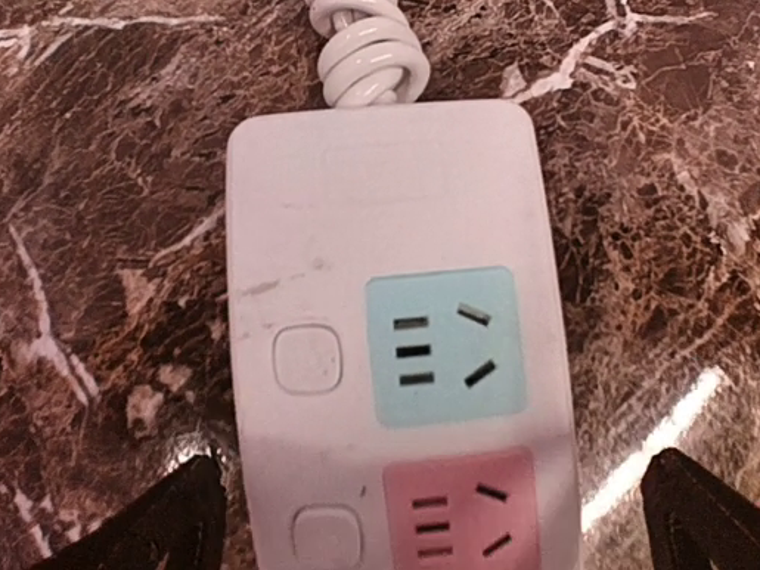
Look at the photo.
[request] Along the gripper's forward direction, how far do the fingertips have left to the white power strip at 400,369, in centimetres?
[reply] approximately 2.3 cm
